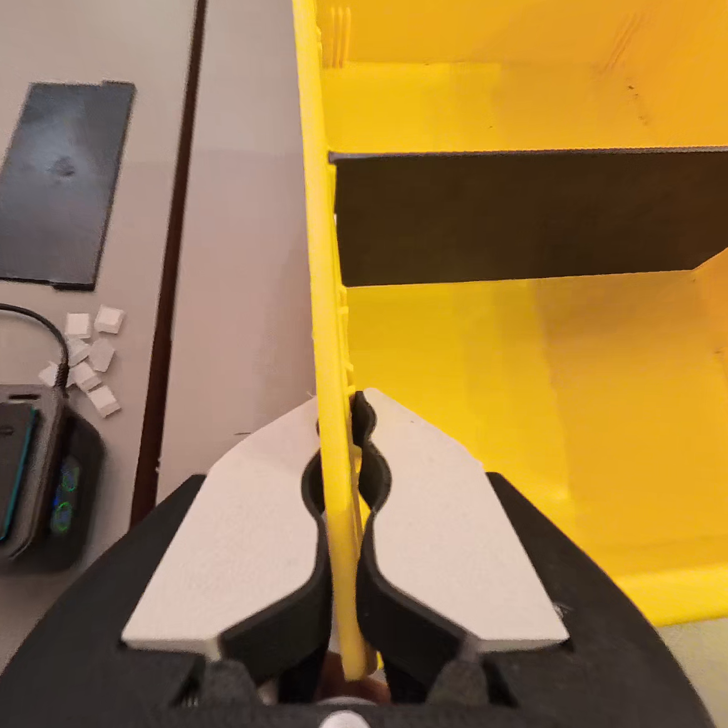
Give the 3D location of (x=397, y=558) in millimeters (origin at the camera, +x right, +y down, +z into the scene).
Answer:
(6, 33, 71)

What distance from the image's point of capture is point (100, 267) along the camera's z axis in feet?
0.947

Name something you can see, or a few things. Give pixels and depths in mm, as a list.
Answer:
- black charger dock (5,481): 163 mm
- flat black card (54,186): 316 mm
- black divider (536,215): 186 mm
- empty yellow bin (623,418): 204 mm

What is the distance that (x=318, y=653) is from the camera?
0.580 feet

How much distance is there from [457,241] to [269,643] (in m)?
0.169

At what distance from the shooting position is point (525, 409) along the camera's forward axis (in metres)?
0.200

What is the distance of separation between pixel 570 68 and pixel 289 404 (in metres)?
0.242

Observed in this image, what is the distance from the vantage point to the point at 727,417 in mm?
208

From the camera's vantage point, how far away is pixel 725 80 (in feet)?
0.762

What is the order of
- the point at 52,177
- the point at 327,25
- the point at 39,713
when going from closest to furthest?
the point at 39,713 → the point at 327,25 → the point at 52,177

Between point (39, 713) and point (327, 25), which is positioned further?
point (327, 25)

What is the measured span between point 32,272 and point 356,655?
0.296 meters

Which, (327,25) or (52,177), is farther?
(52,177)

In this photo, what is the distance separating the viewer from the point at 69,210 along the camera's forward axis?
307 mm

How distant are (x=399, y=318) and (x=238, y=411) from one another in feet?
0.327

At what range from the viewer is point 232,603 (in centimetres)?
6.2

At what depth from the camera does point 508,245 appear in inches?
7.90

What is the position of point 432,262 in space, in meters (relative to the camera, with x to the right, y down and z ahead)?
(0.029, -0.042, 0.205)
